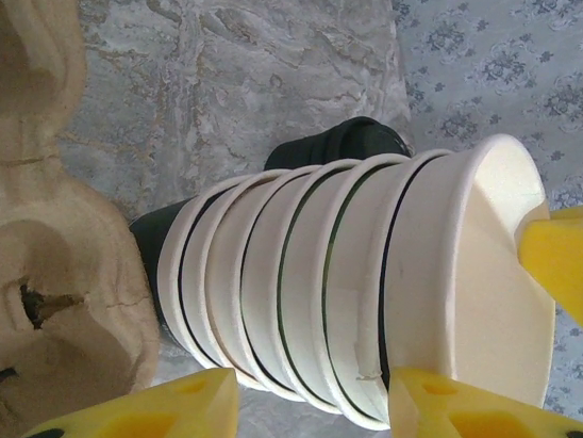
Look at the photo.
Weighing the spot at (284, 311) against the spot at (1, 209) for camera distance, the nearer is the spot at (284, 311).
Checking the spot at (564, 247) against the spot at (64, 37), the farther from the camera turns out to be the spot at (64, 37).
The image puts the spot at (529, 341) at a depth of 13.3 centimetres.
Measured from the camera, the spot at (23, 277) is 17.1 centimetres away.
